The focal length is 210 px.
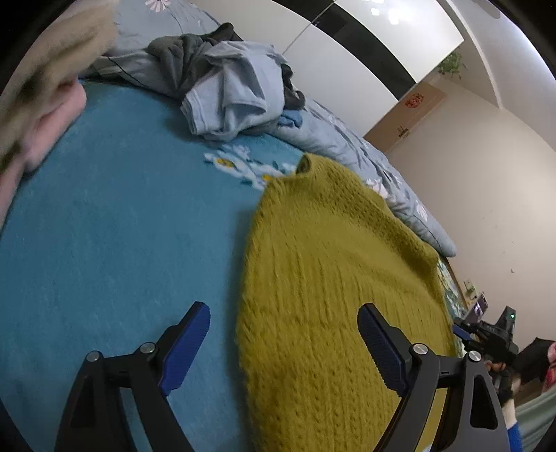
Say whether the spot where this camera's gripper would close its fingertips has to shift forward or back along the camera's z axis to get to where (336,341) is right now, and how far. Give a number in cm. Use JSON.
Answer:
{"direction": "forward", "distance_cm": 3.0}

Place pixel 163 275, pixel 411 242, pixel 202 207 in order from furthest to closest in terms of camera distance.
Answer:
pixel 411 242
pixel 202 207
pixel 163 275

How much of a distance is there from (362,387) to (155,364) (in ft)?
0.520

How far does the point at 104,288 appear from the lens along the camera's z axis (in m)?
0.096

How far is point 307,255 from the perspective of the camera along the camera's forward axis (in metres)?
0.208

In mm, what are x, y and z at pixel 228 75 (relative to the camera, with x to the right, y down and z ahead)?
(-71, -229, 217)

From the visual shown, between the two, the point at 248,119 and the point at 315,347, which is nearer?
the point at 315,347

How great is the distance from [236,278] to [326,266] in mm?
96

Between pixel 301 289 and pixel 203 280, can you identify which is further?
pixel 301 289

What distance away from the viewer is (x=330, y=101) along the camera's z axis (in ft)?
4.721

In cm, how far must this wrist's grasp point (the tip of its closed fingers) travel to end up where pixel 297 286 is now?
4.7

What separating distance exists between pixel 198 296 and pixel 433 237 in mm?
880

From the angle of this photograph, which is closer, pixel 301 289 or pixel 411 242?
pixel 301 289

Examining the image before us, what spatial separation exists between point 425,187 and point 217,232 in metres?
2.765

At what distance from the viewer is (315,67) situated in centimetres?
120.0

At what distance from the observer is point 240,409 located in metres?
0.103

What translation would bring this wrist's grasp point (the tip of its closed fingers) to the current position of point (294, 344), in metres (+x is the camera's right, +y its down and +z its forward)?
(0.009, 0.035, 0.008)

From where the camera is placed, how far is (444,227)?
6.028ft

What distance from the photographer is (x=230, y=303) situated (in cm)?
14.9

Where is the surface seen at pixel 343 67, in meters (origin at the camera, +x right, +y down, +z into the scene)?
(0.492, -1.376, 1.196)

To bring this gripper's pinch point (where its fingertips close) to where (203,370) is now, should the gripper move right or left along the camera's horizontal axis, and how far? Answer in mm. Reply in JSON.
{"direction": "left", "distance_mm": 47}

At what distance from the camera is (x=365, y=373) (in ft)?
0.493

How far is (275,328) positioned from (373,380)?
108 mm

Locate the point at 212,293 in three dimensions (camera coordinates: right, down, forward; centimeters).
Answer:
(-4.9, 3.5, 14.5)

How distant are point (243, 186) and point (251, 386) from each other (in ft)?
0.678

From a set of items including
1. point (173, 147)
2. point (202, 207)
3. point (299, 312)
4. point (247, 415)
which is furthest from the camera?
point (173, 147)

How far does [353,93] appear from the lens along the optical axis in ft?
4.535
